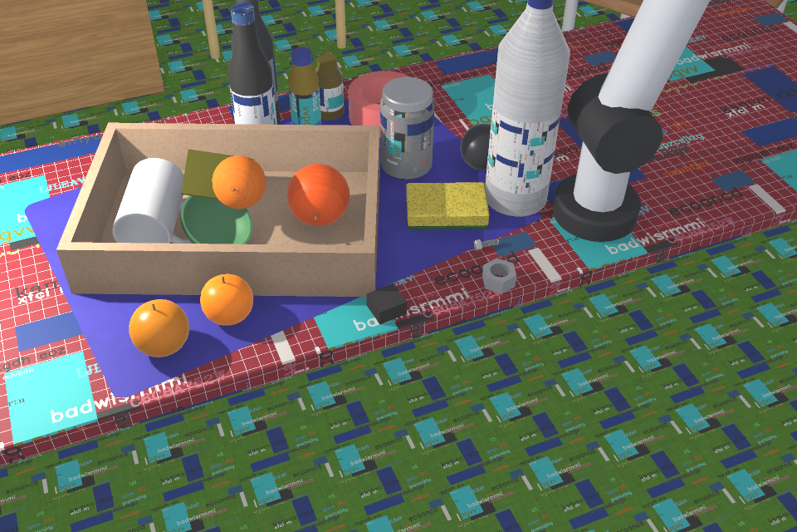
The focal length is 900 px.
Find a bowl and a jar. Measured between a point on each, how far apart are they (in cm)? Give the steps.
Bowl: at (214, 222), depth ≈ 119.8 cm
Jar: at (407, 128), depth ≈ 122.8 cm
Gap across the image ≈ 28.7 cm
Depth gap = 122.8 − 119.8 = 3.0 cm
Total distance = √(gap across the image² + depth gap²) = √(28.7² + 3.0²) = 28.9 cm
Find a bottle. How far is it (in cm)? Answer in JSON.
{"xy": [304, 89], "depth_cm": 129.4}
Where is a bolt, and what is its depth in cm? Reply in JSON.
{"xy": [485, 243], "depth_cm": 118.9}
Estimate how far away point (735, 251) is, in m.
2.108
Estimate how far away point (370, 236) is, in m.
1.098
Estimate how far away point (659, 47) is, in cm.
103.5
